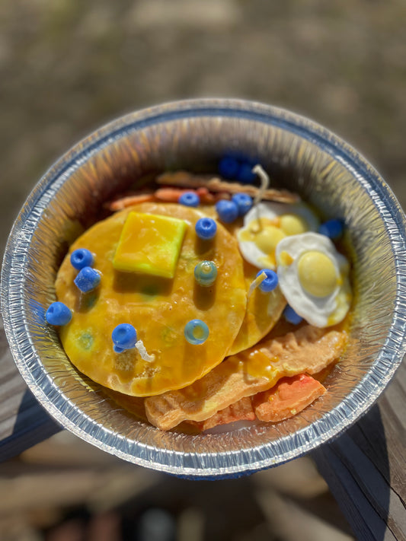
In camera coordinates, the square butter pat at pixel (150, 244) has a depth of 31.8 cm.
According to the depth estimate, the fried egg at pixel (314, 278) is 32.8 cm from the camera.
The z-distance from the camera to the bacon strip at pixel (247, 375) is 31.2 cm.
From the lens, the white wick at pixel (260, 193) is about 34.8 cm away.
